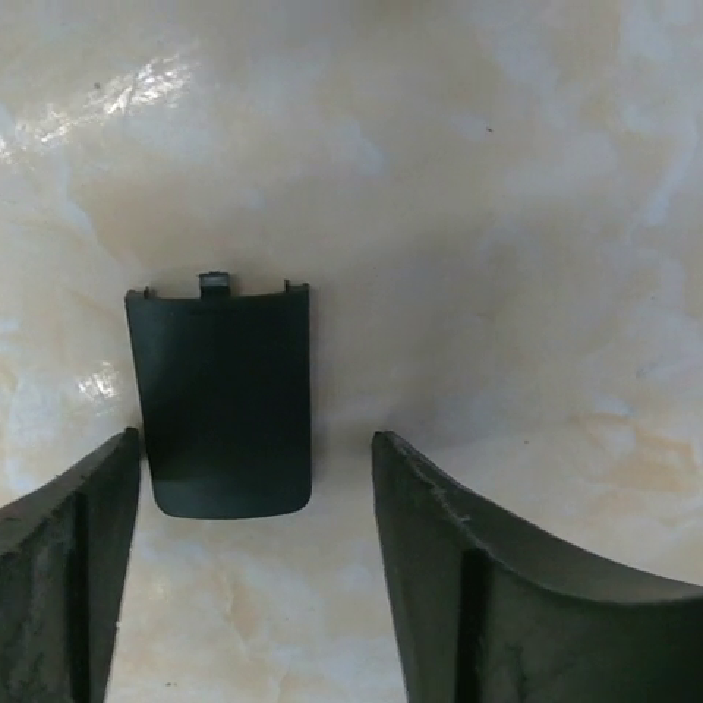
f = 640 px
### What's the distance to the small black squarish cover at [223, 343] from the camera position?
0.134 meters

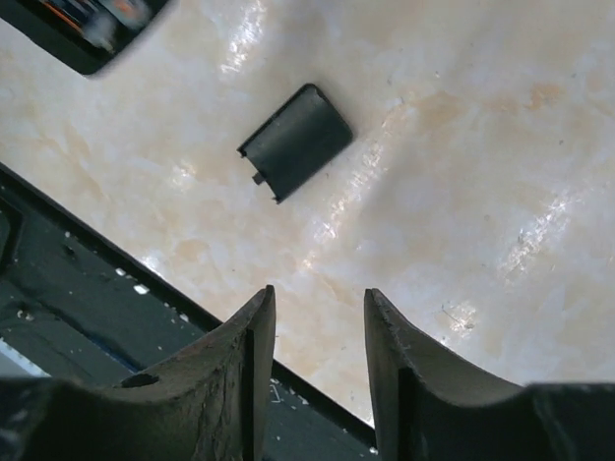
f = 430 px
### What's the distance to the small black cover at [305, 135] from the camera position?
0.223 meters

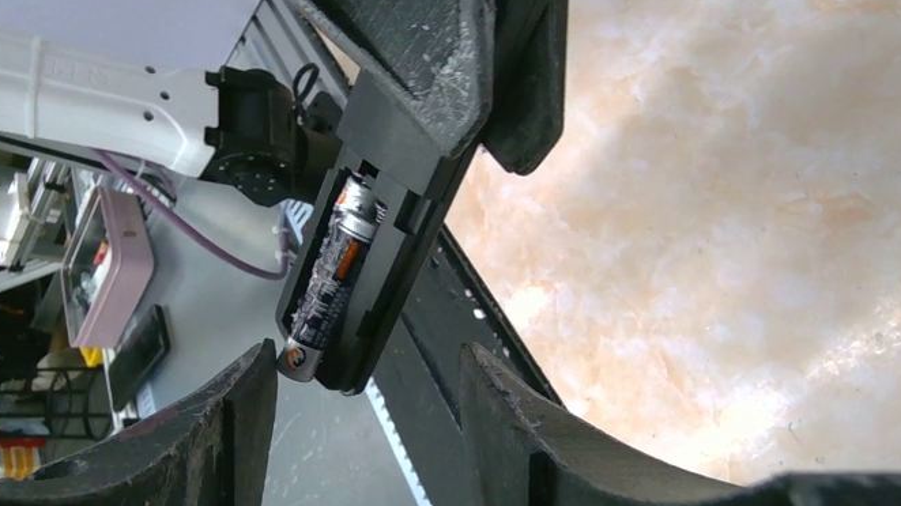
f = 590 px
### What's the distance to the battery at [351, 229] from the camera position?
0.136 meters

